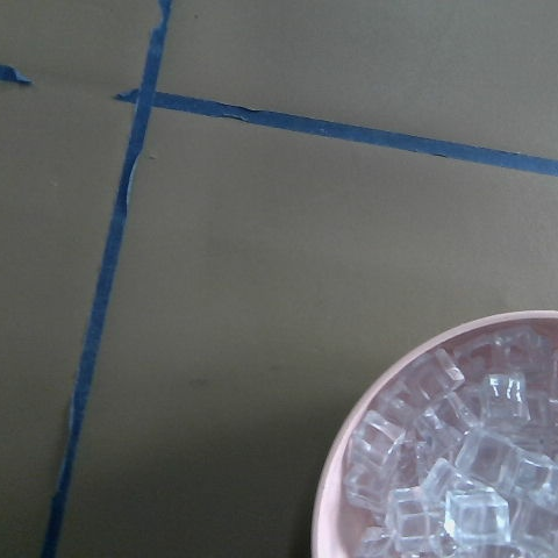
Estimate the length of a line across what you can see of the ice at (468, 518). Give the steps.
Actual size ~ 3.2 cm
Opposite edges: (444, 520), (509, 516)
Size in pixels = sqrt((509 - 444)**2 + (520 - 516)**2) = 65 px
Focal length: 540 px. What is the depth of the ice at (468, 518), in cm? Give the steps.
Distance from the camera = focal length * actual size / size in pixels = 540 * 3.2 / 65 = 26.6 cm
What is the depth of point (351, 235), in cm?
34.2
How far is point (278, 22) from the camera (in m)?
0.35
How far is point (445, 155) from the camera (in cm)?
34.4
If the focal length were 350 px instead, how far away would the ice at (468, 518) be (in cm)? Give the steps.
Distance from the camera = focal length * actual size / size in pixels = 350 * 3.2 / 65 = 17.2 cm
